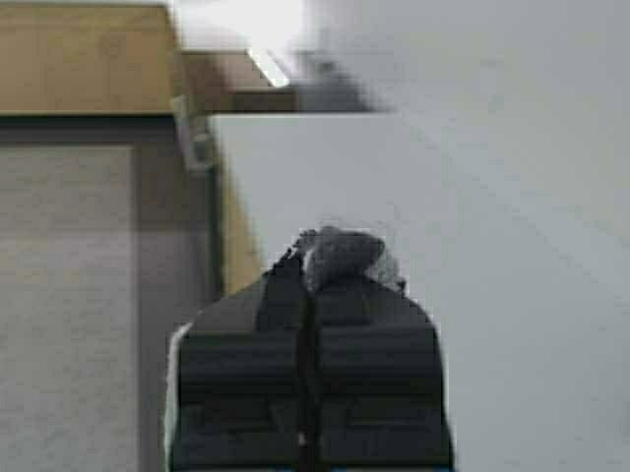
What is the true 3D distance from point (272, 147) to point (514, 57)? Answer in cm.
Answer: Approx. 68 centimeters.
How much distance separates the camera from point (39, 247)? Answer in cm.
Answer: Approx. 260 centimeters.
What depth would a depth sensor at the camera report for point (102, 430)? Answer in cm.
Answer: Approx. 178 centimeters.
What's the distance to point (110, 422) from the camera position? Answer in cm.
Answer: Approx. 181 centimeters.
Which of the two, point (428, 111) or point (514, 57), is further from the camera?
Answer: Point (428, 111).
Say the depth of point (272, 147). Answer in cm.
Answer: Approx. 166 centimeters.
Report the depth value at point (525, 226). Answer in cm.
Answer: Approx. 125 centimeters.
How far apart are point (110, 422) and point (428, 111) in real space, point to point? Answer in cm.
Answer: Approx. 125 centimeters.
